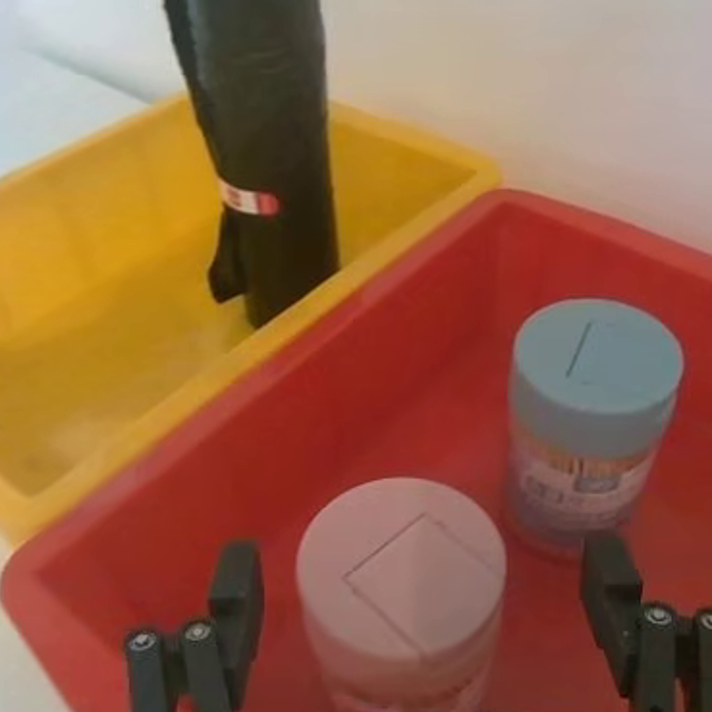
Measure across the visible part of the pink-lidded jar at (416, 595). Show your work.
True size ≈ 4.6 cm
Edge pixels: (300, 595), (504, 595)
Size in pixels = 504 − 300 = 204 px
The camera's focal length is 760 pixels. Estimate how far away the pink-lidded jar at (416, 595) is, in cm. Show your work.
Depth = focal length × true size / size in pixels = 760 × 4.6 / 204 = 17.1 cm
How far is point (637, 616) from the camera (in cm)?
15.1
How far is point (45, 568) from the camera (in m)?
0.197
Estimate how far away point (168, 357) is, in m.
0.350
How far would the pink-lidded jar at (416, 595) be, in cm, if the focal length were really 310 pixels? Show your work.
Depth = focal length × true size / size in pixels = 310 × 4.6 / 204 = 7.0 cm
